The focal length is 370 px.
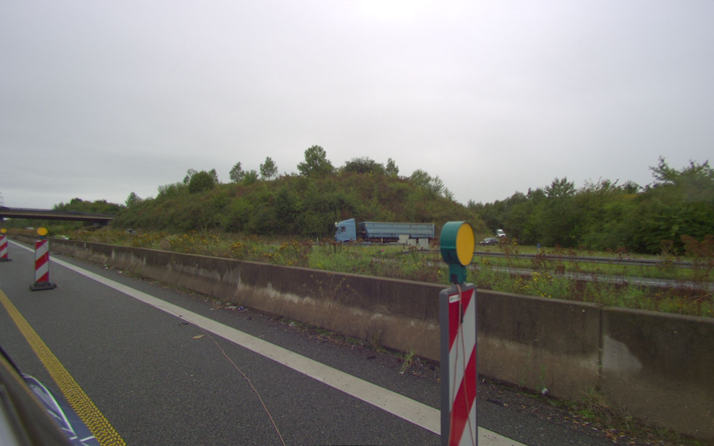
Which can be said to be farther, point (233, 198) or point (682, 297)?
point (233, 198)

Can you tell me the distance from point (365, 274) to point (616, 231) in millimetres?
32452

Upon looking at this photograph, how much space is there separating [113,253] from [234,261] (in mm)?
9603

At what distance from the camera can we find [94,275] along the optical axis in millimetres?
11923

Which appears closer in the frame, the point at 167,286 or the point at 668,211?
the point at 167,286

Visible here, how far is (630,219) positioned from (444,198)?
46329 mm

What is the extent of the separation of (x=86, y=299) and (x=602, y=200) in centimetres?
4252

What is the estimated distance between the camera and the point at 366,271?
5233mm

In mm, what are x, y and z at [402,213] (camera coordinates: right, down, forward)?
(9068, -1387, 66371)

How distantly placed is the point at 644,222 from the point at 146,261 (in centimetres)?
3153

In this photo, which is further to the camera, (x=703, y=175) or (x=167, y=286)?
(x=703, y=175)

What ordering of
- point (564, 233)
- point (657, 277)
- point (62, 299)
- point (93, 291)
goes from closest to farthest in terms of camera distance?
point (62, 299)
point (93, 291)
point (657, 277)
point (564, 233)

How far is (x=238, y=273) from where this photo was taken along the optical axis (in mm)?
7173

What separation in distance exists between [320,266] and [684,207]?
102 feet

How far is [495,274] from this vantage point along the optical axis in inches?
178

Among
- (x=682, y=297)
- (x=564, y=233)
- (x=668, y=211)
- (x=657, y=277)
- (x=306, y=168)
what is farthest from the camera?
(x=306, y=168)

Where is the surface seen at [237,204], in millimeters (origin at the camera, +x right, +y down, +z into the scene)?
(-19691, -2935, 64374)

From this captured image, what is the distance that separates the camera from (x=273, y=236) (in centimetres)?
6056

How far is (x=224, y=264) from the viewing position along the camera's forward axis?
7.64 m

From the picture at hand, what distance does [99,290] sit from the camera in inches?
347

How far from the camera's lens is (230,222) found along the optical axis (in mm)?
64611

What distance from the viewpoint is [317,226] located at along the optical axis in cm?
5931

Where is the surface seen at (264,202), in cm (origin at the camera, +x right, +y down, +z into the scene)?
(-1590, -348, 6820)
